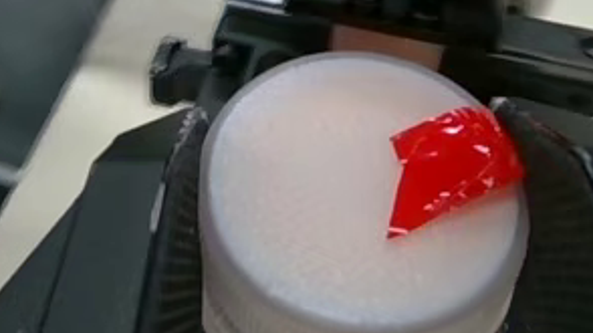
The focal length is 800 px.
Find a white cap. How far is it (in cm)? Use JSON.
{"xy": [353, 323], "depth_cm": 7.9}
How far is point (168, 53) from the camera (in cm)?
15.8
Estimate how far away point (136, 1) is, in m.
0.379
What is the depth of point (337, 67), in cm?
10.3
